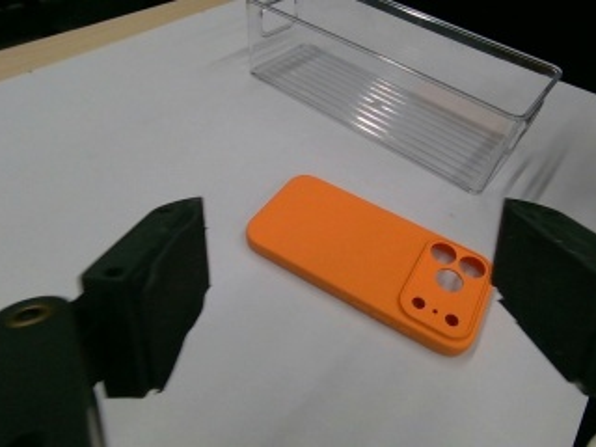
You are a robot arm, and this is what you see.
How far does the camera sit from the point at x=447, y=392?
210 millimeters.
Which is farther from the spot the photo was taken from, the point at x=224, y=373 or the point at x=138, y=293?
The point at x=224, y=373.
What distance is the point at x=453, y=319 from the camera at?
226 millimeters.
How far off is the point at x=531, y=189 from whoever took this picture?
319 millimeters.
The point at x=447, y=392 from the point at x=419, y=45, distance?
351 millimeters.
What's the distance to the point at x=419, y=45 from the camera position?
418 millimeters.
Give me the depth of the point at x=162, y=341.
76 millimeters.
